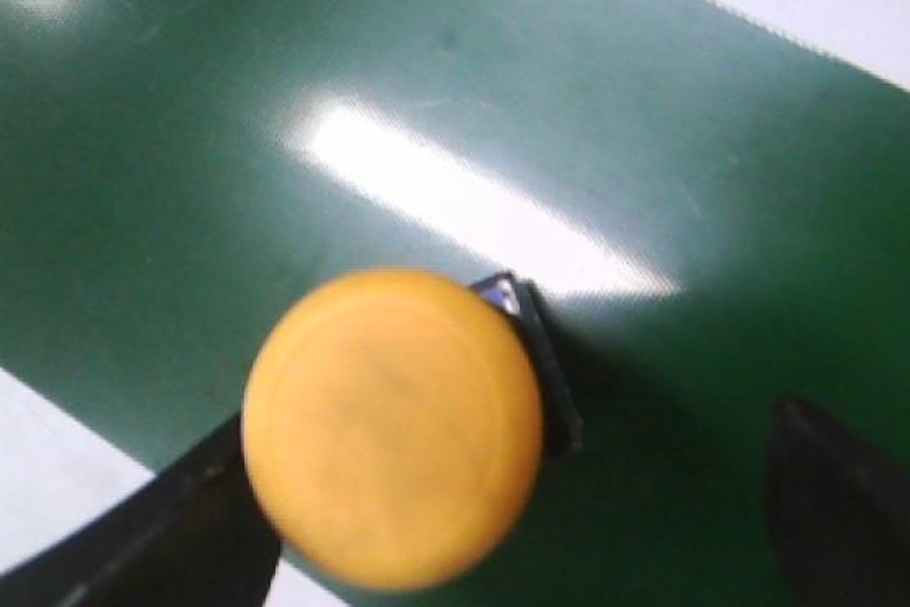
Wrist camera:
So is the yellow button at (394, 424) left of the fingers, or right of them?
left

